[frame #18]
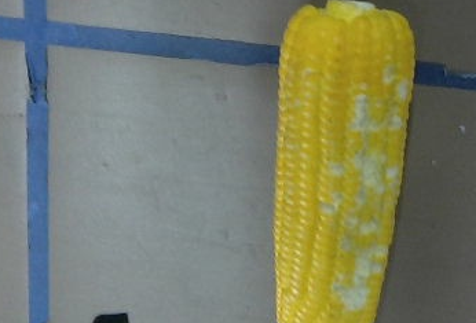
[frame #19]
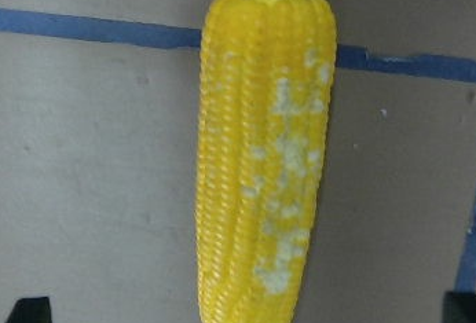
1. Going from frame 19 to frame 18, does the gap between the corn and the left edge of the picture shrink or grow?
grow
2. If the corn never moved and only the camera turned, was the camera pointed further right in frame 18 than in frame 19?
no
